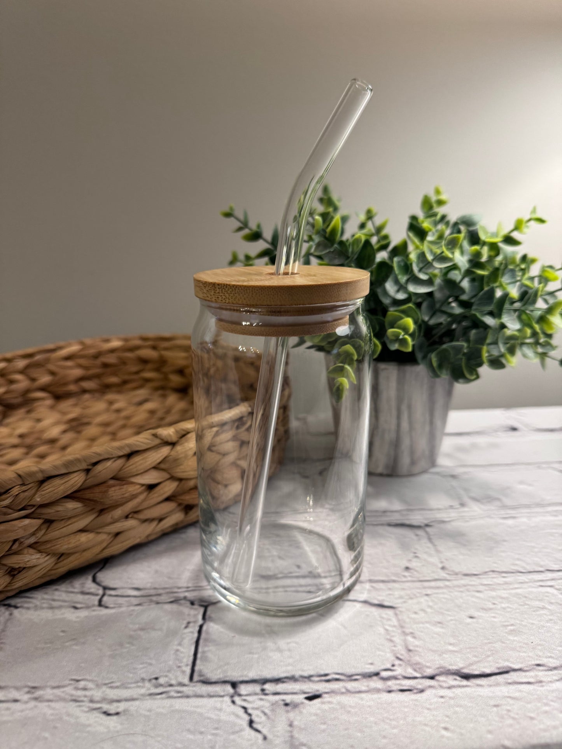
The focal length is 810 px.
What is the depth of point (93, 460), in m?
0.332
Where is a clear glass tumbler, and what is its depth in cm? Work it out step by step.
Position in the image: (300, 450)
Endpoints: (282, 282), (282, 615)
Apparent size = 615 − 282 = 333 px
True size ≈ 14.3 cm
Distance from the camera = focal length × true size ÷ apparent size = 810 × 14.3 ÷ 333 = 34.8 cm
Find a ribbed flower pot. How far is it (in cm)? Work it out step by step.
Position in the image: (406, 418)
Endpoints: (398, 475), (412, 364)
Apparent size = √((412 − 398)² + (475 − 364)²) = 112 px
True size ≈ 5.8 cm
Distance from the camera = focal length × true size ÷ apparent size = 810 × 5.8 ÷ 112 = 41.9 cm
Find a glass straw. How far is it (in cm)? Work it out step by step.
Position in the image: (271, 344)
Endpoints: (237, 584), (354, 78)
Apparent size = √((354 − 237)² + (584 − 78)²) = 519 px
True size ≈ 20.7 cm
Distance from the camera = focal length × true size ÷ apparent size = 810 × 20.7 ÷ 519 = 32.3 cm
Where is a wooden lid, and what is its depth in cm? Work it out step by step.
Position in the image: (282, 286)
Endpoints: (195, 286), (367, 285)
Apparent size = √((367 − 195)² + (286 − 285)²) = 172 px
True size ≈ 6.3 cm
Distance from the camera = focal length × true size ÷ apparent size = 810 × 6.3 ÷ 172 = 29.7 cm
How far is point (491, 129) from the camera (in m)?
0.521
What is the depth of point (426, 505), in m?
0.408
